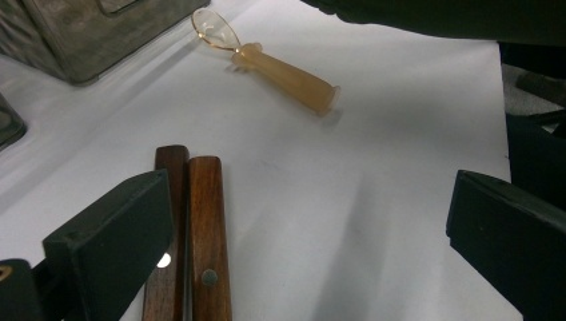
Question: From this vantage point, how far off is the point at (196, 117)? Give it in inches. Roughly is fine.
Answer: 7 in.

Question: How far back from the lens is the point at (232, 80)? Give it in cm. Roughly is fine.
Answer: 20 cm.

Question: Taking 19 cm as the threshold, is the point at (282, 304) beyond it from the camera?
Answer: No.

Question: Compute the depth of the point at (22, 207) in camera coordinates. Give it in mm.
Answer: 132 mm.

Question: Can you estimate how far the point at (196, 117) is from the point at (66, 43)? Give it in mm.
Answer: 82 mm.

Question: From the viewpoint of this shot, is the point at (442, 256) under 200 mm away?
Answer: Yes.

